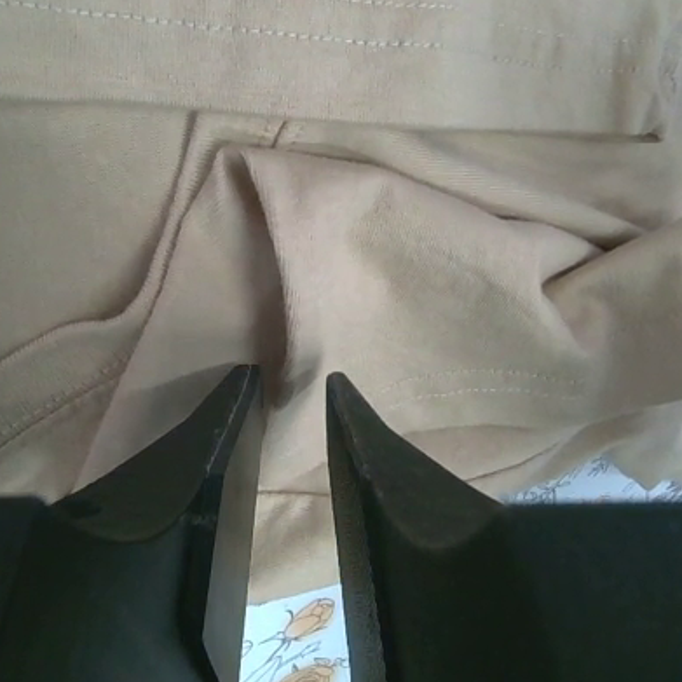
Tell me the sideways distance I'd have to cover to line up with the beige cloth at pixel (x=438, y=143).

right 3.5 cm

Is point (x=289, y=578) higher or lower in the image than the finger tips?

lower

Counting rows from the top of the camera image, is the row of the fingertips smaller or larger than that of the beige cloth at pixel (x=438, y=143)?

larger

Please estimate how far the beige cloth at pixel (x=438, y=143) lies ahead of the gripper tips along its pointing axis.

4.9 cm

